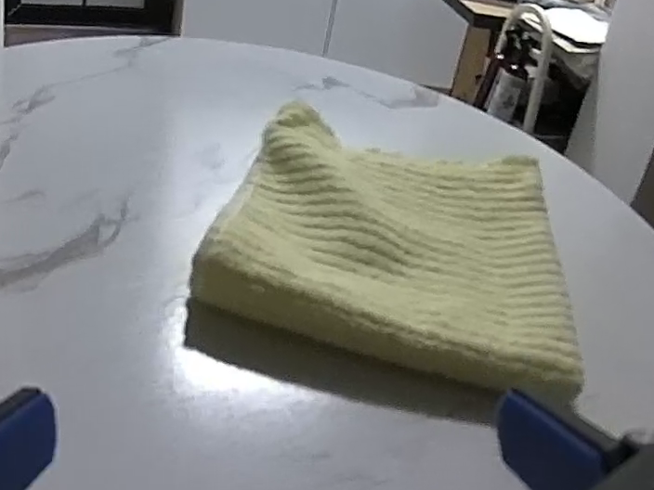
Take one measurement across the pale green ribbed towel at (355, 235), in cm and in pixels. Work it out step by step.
Real size ≈ 16.9 cm
Endpoints: (227, 205), (565, 286)
Size in pixels = √((565 - 227)² + (286 - 205)²) = 348 px
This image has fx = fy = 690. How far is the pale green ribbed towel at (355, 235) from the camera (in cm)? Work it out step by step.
Depth = focal length × real size / size in pixels = 690 × 16.9 / 348 = 33.5 cm
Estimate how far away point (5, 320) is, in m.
0.263
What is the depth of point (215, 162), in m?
0.401
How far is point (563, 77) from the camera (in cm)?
137.8
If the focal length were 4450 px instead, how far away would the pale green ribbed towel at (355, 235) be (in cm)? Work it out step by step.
Depth = focal length × real size / size in pixels = 4450 × 16.9 / 348 = 216.1 cm
